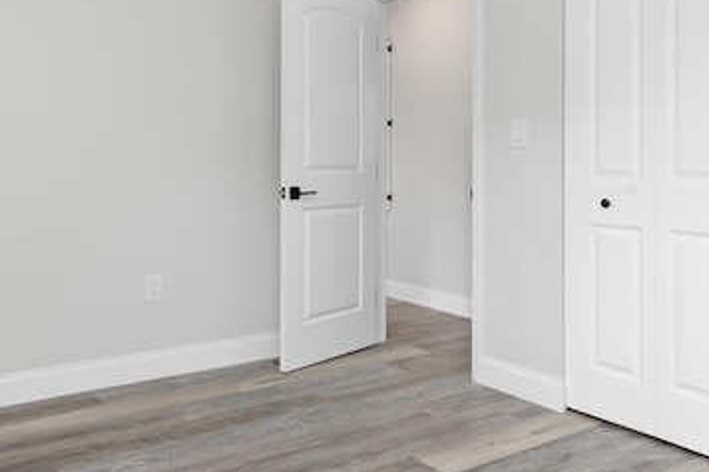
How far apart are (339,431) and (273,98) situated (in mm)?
1838

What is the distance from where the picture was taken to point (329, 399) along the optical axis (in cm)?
324

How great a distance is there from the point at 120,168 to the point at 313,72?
113cm

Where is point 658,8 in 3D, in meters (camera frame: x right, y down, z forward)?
(1.16, -0.89, 2.74)

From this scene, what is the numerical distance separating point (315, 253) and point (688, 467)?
187 centimetres

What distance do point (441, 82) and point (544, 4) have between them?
2002 mm

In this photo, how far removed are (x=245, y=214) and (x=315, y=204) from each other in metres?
0.40

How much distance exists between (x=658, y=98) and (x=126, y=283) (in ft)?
8.14

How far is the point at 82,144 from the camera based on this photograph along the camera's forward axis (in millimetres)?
3097

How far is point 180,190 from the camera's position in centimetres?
346

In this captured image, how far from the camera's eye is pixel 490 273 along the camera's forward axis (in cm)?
346

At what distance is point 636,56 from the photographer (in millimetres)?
2825

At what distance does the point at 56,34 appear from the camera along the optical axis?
2966 millimetres

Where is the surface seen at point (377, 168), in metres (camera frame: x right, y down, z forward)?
(0.13, -0.40, 4.04)

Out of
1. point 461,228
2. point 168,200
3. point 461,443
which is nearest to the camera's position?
point 461,443

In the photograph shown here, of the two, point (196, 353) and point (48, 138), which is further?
point (196, 353)

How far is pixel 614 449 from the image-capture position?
2.82 meters

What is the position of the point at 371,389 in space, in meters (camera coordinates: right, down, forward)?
(0.07, 0.73, 3.39)

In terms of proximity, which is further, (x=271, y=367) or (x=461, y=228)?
(x=461, y=228)

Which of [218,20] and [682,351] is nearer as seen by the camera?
[682,351]

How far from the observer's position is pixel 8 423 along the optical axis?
2.79 meters

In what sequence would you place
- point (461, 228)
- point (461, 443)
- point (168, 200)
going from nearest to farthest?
point (461, 443)
point (168, 200)
point (461, 228)

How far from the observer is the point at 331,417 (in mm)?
3020
